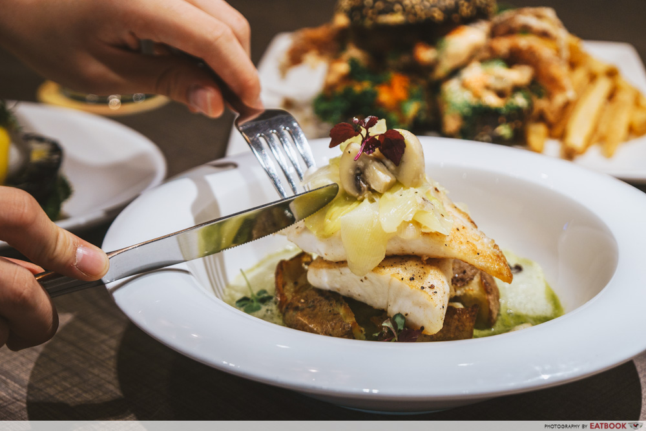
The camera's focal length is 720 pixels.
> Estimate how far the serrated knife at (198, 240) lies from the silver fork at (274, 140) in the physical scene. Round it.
8 cm or so.
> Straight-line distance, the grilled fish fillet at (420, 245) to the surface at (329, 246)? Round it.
Roughly 4 cm.
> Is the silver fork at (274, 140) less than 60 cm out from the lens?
Yes.
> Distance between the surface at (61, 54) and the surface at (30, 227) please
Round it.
Close to 20 cm.
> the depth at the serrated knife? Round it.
It's 31 cm away.
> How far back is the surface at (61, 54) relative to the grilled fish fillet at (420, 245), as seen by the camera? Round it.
The surface at (61, 54) is 12 cm farther back.
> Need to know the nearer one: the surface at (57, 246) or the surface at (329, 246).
That's the surface at (57, 246).
